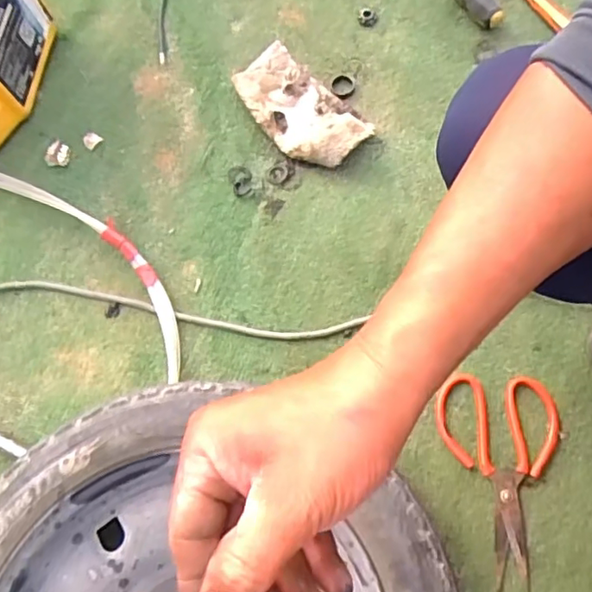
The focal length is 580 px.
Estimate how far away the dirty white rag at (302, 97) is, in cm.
71.6
